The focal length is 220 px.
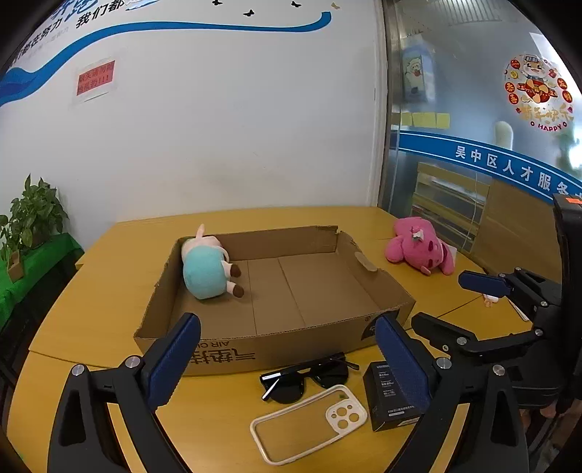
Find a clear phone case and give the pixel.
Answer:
[309, 422]

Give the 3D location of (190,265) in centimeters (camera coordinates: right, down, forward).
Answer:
(-18.2, 2.6, 39.1)

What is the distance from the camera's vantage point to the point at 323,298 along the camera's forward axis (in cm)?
45.8

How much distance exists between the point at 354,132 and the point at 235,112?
1.851 feet

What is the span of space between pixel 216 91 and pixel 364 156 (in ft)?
2.53

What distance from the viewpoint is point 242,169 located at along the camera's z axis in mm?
915

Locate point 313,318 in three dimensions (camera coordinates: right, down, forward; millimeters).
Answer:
(49, 127, 406)

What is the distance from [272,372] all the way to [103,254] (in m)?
0.71

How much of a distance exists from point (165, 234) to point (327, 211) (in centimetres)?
70.3

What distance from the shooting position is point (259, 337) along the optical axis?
0.26 meters

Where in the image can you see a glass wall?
[473,146]

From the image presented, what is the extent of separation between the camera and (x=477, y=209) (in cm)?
61.2

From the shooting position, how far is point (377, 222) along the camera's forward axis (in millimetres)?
917

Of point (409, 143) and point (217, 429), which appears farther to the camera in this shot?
point (409, 143)

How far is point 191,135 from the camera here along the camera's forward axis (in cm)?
78.3

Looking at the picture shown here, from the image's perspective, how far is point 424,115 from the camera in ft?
2.48

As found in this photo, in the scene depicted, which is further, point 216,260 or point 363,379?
point 216,260

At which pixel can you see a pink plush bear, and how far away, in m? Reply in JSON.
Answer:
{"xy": [418, 247], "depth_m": 0.533}

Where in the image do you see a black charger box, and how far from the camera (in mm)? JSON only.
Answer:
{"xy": [389, 400], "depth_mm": 216}

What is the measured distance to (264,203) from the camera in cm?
101.4

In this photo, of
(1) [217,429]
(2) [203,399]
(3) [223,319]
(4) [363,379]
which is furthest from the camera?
(3) [223,319]

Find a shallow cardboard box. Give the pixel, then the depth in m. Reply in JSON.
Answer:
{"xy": [218, 355], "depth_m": 0.264}
